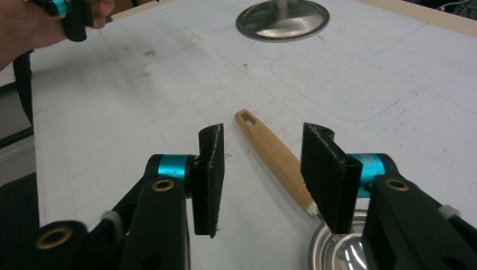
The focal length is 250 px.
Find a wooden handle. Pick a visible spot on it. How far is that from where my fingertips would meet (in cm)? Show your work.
Where the fingertips would meet: at (257, 149), depth ~ 11.2 cm
Wooden handle: at (282, 162), depth ~ 19.2 cm
Forward = object depth - fingertip depth = 19.2 - 11.2 = 8.0 cm
Right of the fingertips ~ 2.6 cm
Down from the fingertips ~ 1.5 cm
Straight-line distance = sqrt(forward**2 + right**2 + down**2) = sqrt(8.0**2 + 2.6**2 + 1.5**2) = 8.5 cm
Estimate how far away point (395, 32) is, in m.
0.328
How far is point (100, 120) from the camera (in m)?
0.283
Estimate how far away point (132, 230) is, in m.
0.054
